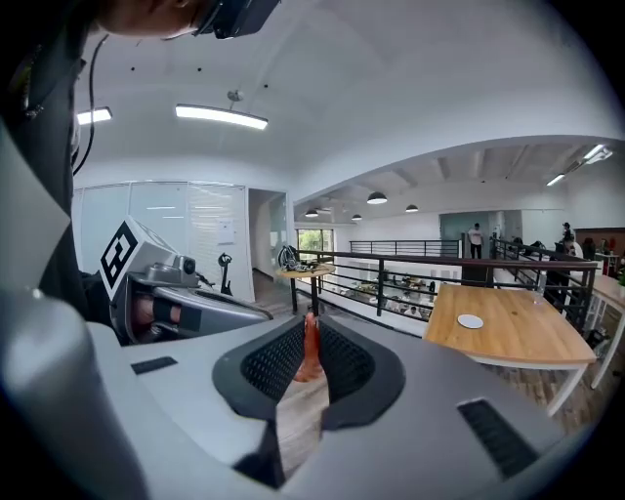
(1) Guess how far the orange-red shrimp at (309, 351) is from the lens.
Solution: roughly 10.1 cm
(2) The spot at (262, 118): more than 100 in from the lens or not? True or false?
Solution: false
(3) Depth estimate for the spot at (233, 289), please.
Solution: roughly 245.1 cm
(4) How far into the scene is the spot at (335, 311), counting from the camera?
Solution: roughly 225.3 cm
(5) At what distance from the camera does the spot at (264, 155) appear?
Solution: roughly 272.9 cm
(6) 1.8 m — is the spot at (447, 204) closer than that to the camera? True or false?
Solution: false
